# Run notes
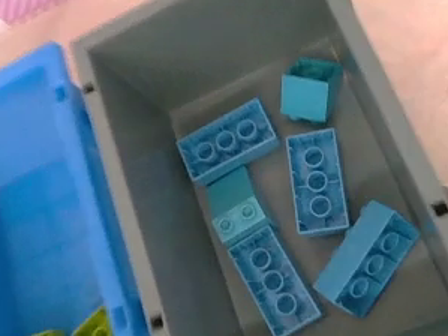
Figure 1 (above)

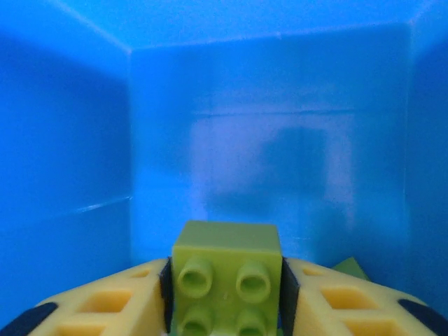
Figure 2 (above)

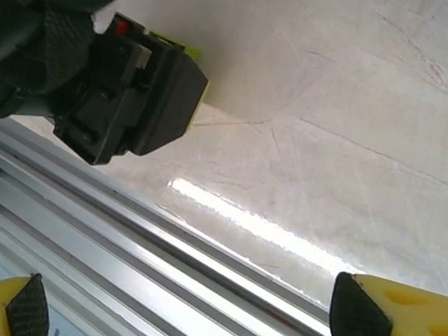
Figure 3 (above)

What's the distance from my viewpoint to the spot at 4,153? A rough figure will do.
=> around 16 inches
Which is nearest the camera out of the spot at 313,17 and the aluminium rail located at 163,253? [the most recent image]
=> the spot at 313,17
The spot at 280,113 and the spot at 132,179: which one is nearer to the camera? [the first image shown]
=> the spot at 132,179
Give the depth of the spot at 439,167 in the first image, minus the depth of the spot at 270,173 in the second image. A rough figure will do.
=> 10 inches
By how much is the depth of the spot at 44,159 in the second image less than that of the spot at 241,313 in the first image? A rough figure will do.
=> 12 inches
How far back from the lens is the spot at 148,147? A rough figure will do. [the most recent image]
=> around 10 inches
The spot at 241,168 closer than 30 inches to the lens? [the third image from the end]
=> yes
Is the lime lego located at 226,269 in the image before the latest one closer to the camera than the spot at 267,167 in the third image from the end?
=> yes
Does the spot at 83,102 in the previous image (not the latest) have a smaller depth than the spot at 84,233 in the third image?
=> yes
